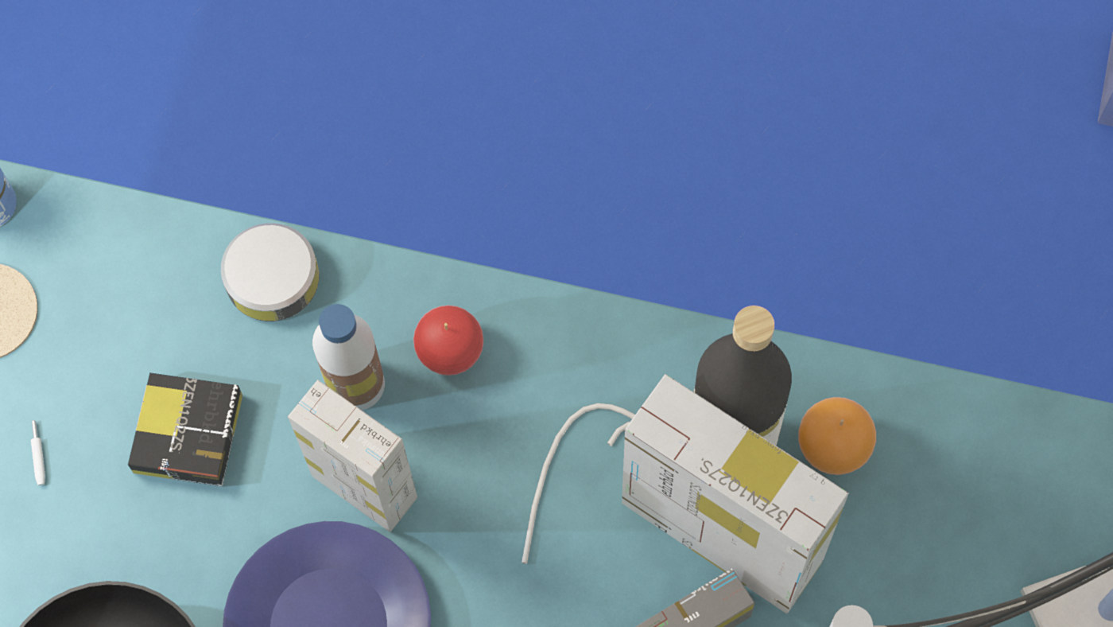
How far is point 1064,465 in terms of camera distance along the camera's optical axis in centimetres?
187.9

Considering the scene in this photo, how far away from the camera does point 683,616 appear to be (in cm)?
178.5

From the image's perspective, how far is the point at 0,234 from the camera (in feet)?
6.482

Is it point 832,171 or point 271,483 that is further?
point 832,171

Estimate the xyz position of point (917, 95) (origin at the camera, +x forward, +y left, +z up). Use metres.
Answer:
(2.893, -0.484, 0.292)

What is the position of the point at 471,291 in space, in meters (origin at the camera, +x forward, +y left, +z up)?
(1.948, 0.077, 0.020)

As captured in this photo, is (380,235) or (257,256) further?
(380,235)

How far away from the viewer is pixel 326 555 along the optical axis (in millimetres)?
1850

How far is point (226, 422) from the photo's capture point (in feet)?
6.158

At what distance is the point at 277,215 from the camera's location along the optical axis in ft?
9.328

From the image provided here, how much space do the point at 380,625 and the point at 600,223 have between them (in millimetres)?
1090

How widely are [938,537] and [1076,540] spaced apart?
0.387ft

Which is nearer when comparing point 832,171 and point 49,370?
point 49,370

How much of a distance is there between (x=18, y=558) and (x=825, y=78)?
56.38 inches

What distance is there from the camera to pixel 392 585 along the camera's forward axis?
6.031 ft

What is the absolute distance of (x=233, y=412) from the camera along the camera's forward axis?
188.5cm

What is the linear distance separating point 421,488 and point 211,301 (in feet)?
0.863

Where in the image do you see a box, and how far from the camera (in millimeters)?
(354,455), 1721 millimeters
